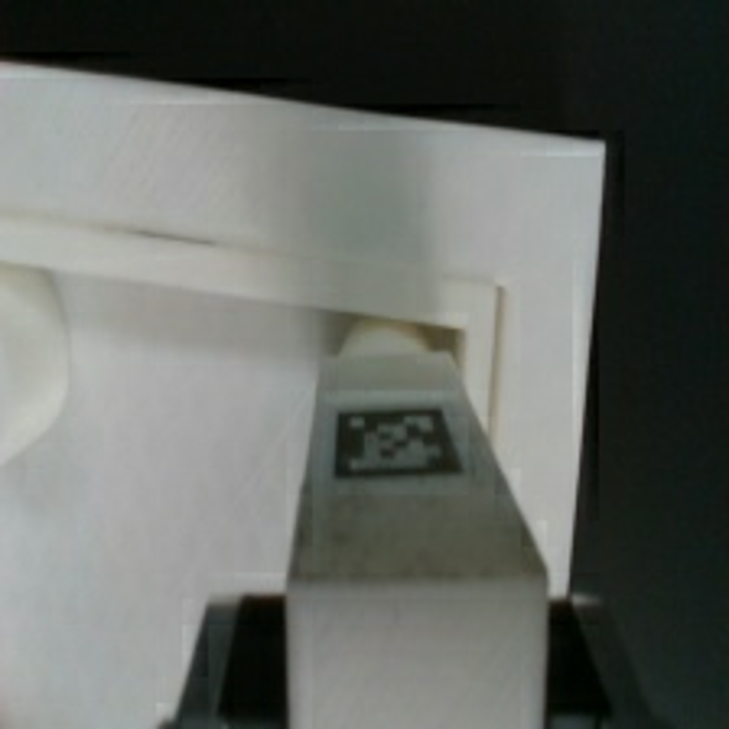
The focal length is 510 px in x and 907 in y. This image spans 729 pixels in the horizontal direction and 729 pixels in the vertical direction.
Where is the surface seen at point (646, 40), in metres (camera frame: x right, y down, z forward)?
(0.074, -0.048, 0.138)

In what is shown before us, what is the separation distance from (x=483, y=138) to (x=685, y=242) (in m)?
0.068

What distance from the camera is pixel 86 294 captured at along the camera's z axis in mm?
153

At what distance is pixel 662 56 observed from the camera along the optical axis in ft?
0.455

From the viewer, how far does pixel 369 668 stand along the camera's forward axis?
61 millimetres

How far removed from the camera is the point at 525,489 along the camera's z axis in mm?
128

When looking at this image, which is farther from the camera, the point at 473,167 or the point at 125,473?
the point at 125,473

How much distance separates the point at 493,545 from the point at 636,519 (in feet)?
0.368

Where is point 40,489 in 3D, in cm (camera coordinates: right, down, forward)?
(-10.4, 2.3, 16.3)

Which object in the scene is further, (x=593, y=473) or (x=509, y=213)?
(x=593, y=473)

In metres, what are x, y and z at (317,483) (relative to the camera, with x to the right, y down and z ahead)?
(-0.008, 0.010, 0.075)

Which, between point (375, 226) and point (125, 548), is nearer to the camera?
point (375, 226)

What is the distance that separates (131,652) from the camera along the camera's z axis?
168 millimetres

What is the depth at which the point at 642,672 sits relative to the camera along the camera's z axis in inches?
6.36

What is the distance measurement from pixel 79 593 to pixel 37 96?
0.091 meters

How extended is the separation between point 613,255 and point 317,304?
85mm

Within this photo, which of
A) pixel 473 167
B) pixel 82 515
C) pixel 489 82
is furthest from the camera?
pixel 82 515

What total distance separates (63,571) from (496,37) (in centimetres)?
16.1

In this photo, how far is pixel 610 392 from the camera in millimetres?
151

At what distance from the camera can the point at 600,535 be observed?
0.513ft

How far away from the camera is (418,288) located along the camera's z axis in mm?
123

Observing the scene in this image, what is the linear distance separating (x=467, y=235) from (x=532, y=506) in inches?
1.63

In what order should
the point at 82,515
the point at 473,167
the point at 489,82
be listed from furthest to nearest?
the point at 82,515 → the point at 489,82 → the point at 473,167
